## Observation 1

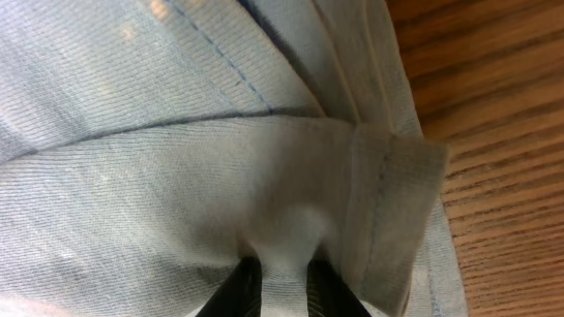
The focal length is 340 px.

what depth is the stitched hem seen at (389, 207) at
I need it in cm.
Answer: 8.2 centimetres
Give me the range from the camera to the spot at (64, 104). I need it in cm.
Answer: 7.3 centimetres
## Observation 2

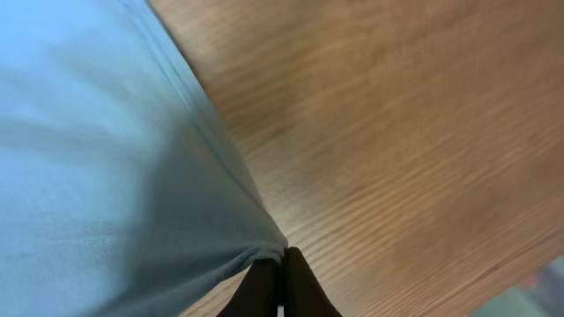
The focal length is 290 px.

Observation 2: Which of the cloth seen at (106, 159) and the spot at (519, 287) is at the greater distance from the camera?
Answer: the spot at (519, 287)
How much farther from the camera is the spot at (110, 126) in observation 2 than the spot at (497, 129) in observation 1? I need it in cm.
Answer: 14.0 centimetres
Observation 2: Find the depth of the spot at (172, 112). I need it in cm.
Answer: 21.9 centimetres
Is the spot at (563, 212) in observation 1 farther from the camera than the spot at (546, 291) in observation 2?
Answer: no
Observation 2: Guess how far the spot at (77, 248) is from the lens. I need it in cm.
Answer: 22.8 centimetres
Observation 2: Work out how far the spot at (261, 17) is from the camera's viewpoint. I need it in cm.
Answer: 21.6 centimetres
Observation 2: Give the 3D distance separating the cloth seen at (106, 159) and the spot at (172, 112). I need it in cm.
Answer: 6.2 centimetres
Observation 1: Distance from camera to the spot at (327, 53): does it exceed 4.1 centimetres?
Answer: yes
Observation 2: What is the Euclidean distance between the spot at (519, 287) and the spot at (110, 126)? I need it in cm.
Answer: 52.9 centimetres
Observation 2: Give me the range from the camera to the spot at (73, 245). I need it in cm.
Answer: 22.7 centimetres
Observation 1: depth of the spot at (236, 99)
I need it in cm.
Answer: 7.2 centimetres
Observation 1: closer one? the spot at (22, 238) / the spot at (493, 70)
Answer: the spot at (493, 70)
